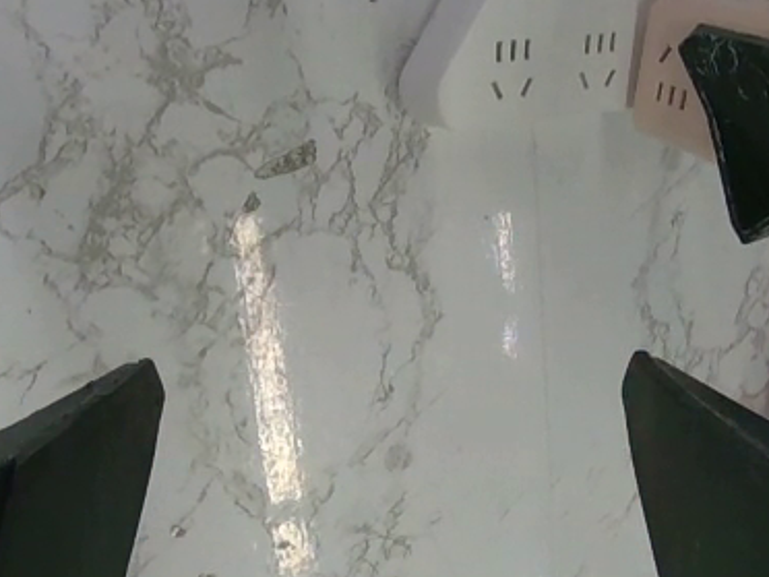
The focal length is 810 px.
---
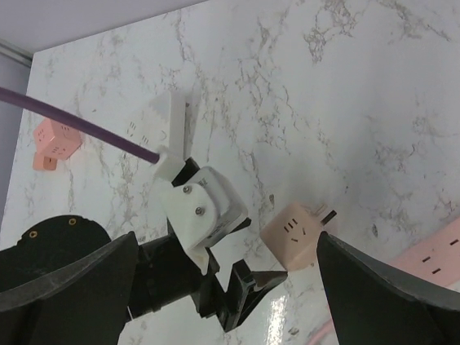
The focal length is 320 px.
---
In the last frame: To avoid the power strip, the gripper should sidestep left.
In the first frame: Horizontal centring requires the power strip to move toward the left.
